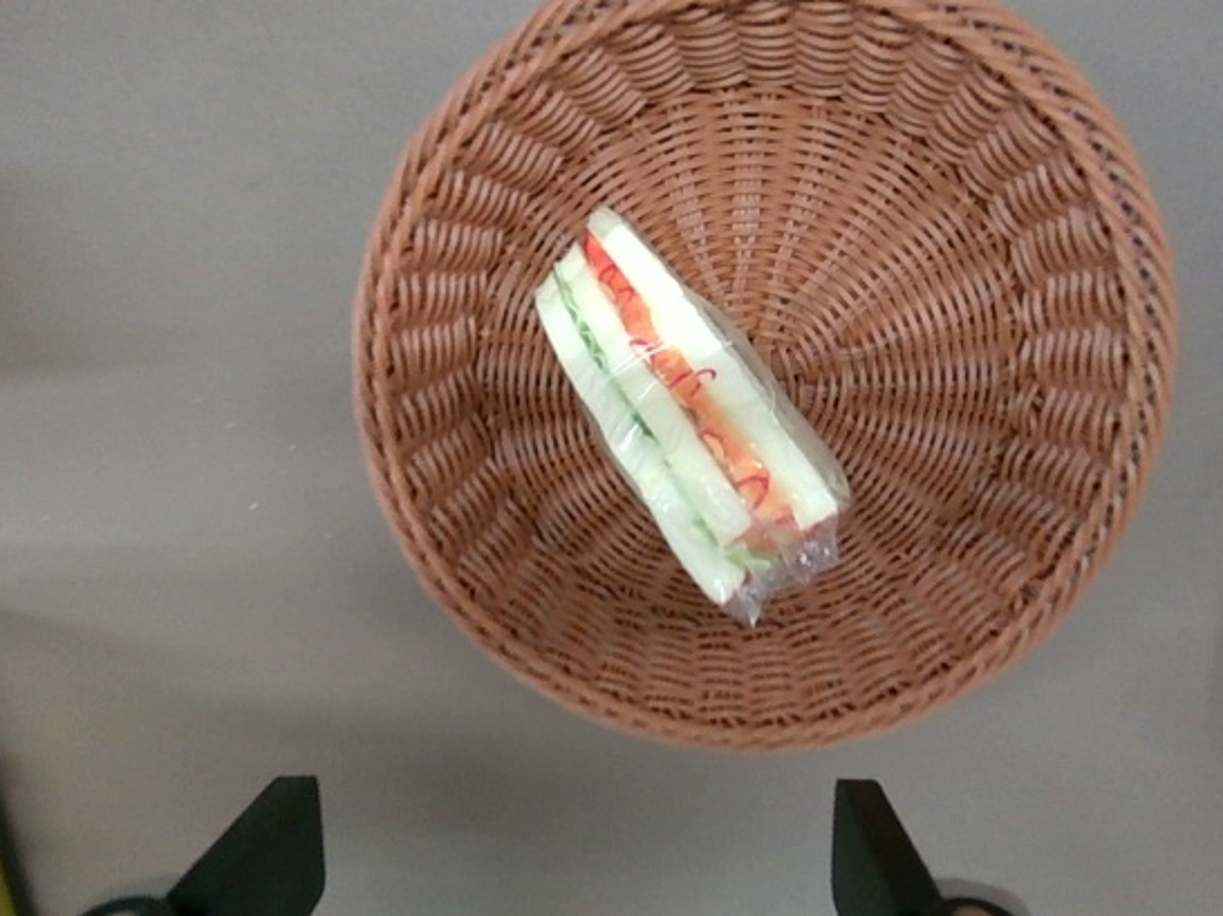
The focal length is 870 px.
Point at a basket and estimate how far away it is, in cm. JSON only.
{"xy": [487, 525], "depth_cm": 36.4}
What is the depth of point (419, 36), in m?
0.330
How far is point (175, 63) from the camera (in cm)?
33.8
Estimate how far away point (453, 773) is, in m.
0.439
